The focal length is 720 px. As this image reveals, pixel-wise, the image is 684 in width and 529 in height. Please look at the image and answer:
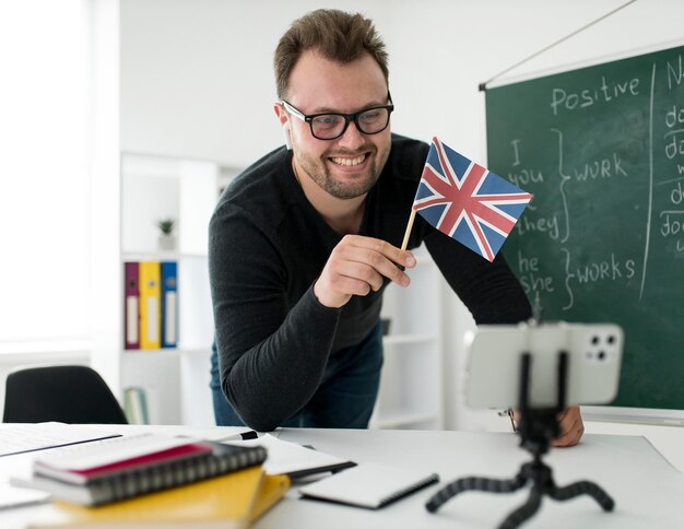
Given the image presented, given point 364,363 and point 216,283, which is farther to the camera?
point 364,363

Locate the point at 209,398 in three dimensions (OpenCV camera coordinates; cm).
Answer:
(-62, 63, 335)

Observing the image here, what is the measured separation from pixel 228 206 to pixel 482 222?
56 cm

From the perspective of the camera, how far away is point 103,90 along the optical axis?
359 centimetres

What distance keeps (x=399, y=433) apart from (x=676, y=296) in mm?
1334

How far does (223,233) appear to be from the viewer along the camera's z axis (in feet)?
5.12

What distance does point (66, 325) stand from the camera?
3.57 meters

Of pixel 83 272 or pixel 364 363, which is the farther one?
pixel 83 272

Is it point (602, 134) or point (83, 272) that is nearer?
point (602, 134)

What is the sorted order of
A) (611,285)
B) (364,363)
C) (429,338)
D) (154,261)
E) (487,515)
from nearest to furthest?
(487,515), (364,363), (611,285), (154,261), (429,338)

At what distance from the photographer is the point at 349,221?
1753mm

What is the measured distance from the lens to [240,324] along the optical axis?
1477 mm

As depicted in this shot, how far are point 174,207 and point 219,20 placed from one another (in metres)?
1.07

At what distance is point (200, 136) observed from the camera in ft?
12.2

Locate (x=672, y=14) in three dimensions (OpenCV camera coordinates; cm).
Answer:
(138, -104, 299)

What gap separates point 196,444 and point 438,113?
11.3 ft

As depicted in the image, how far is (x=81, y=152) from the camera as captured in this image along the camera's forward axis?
11.9ft

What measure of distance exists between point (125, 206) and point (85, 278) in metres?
0.43

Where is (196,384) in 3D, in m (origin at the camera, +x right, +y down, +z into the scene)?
(-0.68, 0.56, 3.35)

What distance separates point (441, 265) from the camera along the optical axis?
69.9 inches

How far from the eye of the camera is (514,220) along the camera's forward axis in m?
1.46

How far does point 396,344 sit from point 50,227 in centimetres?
198

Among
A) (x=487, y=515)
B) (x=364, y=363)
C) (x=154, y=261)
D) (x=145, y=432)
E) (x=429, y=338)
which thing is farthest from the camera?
(x=429, y=338)
